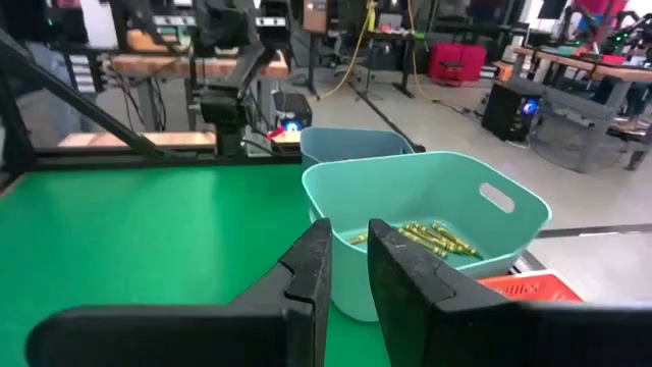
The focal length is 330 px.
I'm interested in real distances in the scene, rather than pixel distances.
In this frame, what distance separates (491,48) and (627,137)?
287.7 centimetres

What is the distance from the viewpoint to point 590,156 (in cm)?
269.6

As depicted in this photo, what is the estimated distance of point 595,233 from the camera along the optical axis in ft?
6.586

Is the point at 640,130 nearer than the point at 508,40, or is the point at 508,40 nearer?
the point at 640,130

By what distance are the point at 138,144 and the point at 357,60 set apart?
4.408 meters

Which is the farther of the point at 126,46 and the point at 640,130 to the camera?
the point at 640,130

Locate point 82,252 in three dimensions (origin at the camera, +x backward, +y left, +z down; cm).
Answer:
(-42.7, 31.5, 9.2)

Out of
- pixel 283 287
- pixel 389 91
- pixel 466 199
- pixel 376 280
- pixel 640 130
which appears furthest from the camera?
pixel 389 91

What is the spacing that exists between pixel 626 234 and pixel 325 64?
3.754 m

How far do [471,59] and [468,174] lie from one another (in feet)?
17.127

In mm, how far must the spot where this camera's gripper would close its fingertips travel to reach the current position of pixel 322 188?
333

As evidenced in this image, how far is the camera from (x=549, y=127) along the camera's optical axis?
319.4 cm

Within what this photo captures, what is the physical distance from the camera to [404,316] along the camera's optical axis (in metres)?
0.073

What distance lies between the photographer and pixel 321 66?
15.262 feet

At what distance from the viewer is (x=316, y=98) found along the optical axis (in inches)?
159.45

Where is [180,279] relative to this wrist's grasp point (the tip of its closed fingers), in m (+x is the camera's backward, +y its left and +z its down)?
(-0.291, 0.184, 0.100)

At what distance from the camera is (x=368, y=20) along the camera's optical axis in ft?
12.623

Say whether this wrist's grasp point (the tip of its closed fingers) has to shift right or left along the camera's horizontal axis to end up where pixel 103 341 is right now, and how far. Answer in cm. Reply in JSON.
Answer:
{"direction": "left", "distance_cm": 3.3}

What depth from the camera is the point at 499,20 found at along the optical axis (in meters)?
4.920

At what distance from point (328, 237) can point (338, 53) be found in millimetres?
4700

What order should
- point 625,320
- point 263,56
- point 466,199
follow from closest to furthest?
point 625,320 → point 466,199 → point 263,56

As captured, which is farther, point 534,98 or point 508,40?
point 508,40

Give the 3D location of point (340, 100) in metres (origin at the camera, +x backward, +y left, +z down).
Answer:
(-4.052, -0.202, -0.990)

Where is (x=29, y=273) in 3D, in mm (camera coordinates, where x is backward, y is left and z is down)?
(-391, 351, 110)

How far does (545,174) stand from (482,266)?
2786 millimetres

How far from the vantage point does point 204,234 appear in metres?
0.476

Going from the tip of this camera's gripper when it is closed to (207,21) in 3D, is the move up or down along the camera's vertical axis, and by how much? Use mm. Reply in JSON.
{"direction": "up", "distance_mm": 217}
